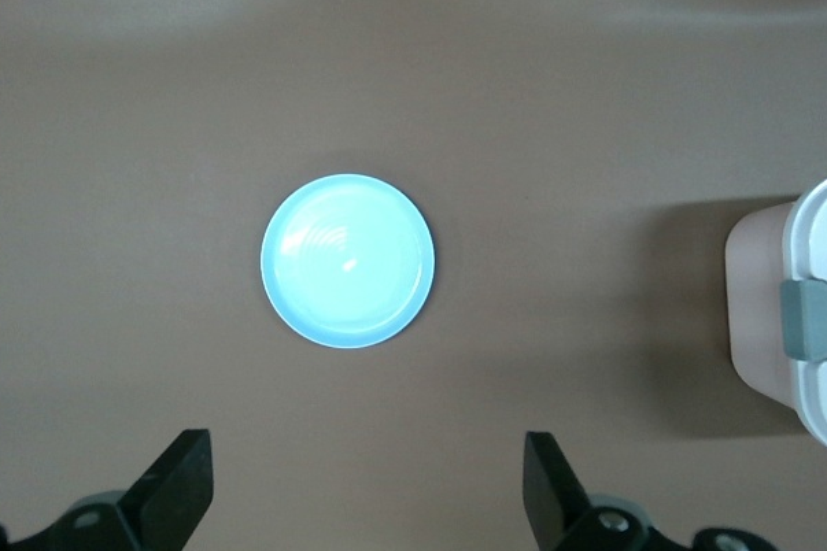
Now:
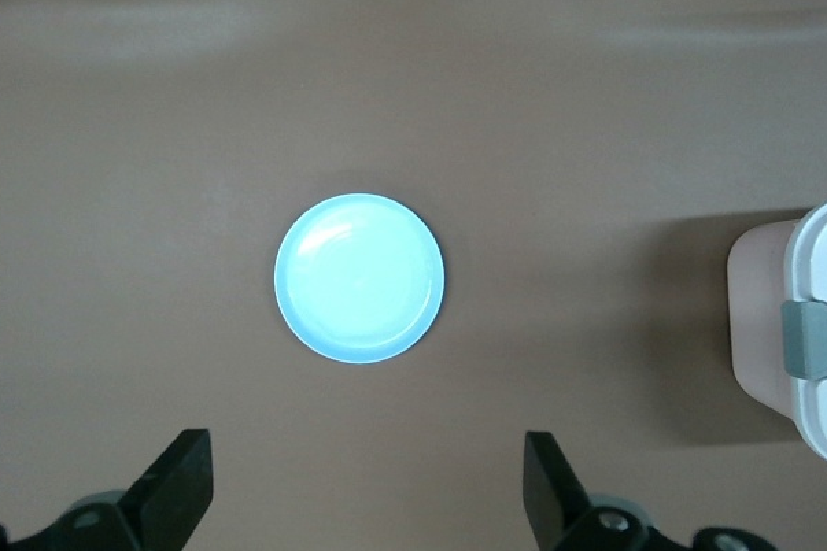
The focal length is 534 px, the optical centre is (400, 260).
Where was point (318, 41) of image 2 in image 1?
[310, 22]
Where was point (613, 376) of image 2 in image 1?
[608, 365]
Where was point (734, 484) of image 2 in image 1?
[733, 479]
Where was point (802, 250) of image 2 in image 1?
[801, 228]
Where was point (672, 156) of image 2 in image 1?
[669, 140]
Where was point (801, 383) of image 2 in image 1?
[801, 365]
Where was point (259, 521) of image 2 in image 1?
[242, 511]
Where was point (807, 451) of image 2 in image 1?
[808, 442]
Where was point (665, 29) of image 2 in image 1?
[662, 12]
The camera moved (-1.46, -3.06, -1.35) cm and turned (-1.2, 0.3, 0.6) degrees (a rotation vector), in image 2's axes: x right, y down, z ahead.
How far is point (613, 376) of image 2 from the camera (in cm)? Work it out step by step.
Same point in image 1: (608, 365)
Lens distortion: small
Corrected for the turn = (608, 365) rotated by (1.2, -0.3, -0.6) degrees = (605, 351)
Parallax in y = 351 − 376 = -25 px
Pixels from centre = 351 − 260 = 91 px
Depth = (focal length × move down − pixels from centre × move ahead) ÷ parallax = (534 × (-3.06) − 91 × (-1.35)) ÷ (-25) = (-1634.04 − (-122.85)) ÷ (-25) = -1511.19 ÷ (-25) = 60.4 cm
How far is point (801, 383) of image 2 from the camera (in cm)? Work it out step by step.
Same point in image 1: (801, 365)
Lens distortion: small
Corrected for the turn = (801, 365) rotated by (1.2, -0.3, -0.6) degrees = (796, 349)
Parallax in y = 349 − 383 = -34 px
Pixels from centre = 349 − 260 = 89 px
Depth = (focal length × move down − pixels from centre × move ahead) ÷ parallax = (534 × (-3.06) − 89 × (-1.35)) ÷ (-34) = (-1634.04 − (-120.15)) ÷ (-34) = -1513.89 ÷ (-34) = 44.5 cm
